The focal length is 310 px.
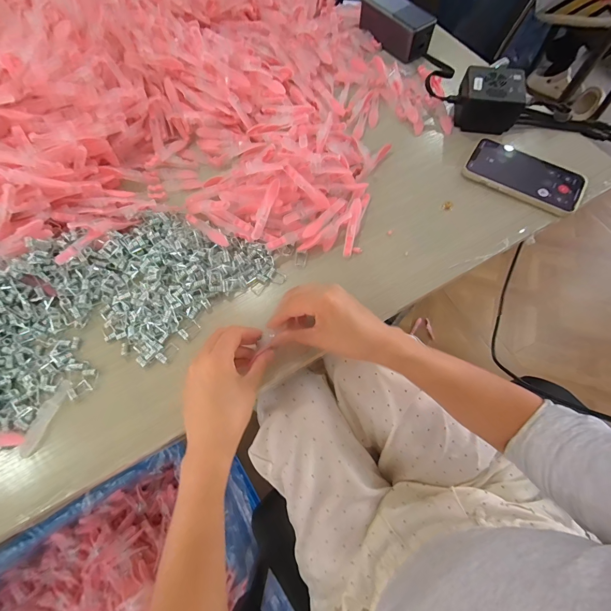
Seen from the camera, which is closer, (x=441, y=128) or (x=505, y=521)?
(x=505, y=521)

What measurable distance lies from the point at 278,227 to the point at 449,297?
942 mm

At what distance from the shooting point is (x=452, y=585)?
0.222 m

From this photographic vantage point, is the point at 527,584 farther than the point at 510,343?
No

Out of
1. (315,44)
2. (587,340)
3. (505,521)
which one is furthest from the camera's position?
(587,340)

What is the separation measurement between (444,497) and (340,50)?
0.679m

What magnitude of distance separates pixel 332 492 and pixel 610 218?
1.633 m

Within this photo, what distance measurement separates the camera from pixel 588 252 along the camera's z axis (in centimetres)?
121.7

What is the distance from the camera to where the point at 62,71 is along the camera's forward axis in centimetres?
39.5

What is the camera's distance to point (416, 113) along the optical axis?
0.458 metres

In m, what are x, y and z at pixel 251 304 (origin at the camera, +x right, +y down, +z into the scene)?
(-0.065, -0.002, 0.377)

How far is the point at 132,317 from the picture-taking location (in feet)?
1.174

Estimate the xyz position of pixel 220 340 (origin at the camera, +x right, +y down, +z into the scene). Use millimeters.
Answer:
(-78, 33, 286)

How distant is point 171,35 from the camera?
46.4 cm

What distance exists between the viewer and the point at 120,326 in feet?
1.174

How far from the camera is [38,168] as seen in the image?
0.359m

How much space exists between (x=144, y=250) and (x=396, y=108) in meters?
0.420

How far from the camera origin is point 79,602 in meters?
0.573

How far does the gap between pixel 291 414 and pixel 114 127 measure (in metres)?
0.437

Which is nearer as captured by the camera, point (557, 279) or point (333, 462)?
point (333, 462)

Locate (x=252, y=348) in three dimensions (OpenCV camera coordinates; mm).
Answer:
(-57, 47, 337)

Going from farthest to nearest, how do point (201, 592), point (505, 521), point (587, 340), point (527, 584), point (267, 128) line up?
point (587, 340)
point (267, 128)
point (505, 521)
point (201, 592)
point (527, 584)

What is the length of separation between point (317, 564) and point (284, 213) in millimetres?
447
